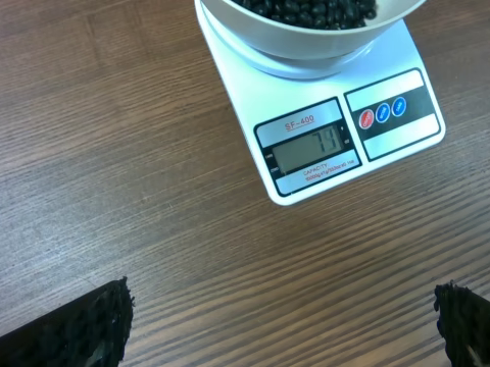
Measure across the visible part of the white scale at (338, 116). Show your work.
True span ≈ 15.0 cm
Edge pixels: (233, 106), (410, 35)
Apparent span = √((410 - 233)² + (106 - 35)²) = 191 px
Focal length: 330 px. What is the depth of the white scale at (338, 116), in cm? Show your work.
Depth = focal length × true span / apparent span = 330 × 15.0 / 191 = 25.9 cm
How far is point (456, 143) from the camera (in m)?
0.28
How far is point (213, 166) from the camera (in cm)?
25.1
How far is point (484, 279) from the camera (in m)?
0.27
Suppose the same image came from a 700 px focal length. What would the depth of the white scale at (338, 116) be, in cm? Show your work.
Depth = focal length × true span / apparent span = 700 × 15.0 / 191 = 55.0 cm
